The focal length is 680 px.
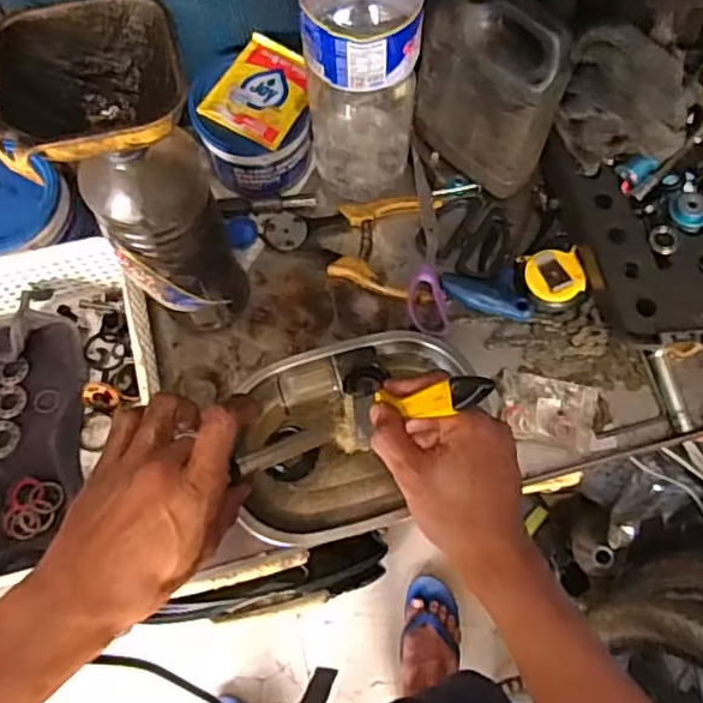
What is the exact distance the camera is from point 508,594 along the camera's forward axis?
40.6 centimetres

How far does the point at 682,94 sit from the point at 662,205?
11.0cm

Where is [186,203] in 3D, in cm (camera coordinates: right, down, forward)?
(-10.5, -9.5, 43.8)

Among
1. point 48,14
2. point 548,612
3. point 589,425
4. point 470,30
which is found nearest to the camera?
point 48,14

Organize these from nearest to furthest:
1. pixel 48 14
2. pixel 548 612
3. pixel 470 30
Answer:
pixel 48 14 < pixel 548 612 < pixel 470 30

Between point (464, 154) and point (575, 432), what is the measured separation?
10.78 inches

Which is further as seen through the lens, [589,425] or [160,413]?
[589,425]

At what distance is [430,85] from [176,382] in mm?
348

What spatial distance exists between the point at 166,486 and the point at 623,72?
1.460 feet

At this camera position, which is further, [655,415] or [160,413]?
[655,415]

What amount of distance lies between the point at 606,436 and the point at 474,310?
0.16 metres

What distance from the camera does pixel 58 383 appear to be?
0.60m

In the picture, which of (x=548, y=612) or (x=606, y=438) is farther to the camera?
(x=606, y=438)

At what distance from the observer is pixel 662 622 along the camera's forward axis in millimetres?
951

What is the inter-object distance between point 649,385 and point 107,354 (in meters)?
0.48

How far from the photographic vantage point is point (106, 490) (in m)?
0.41

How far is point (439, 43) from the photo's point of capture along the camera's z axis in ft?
1.83

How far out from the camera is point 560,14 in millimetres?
544

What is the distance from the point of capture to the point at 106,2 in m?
0.36

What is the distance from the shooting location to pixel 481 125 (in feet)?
1.91

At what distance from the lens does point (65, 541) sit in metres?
0.40

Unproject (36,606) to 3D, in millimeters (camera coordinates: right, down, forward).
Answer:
(-162, 131, 382)

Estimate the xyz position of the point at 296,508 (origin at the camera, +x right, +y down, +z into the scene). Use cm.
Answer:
(-4.3, 12.7, 58.0)
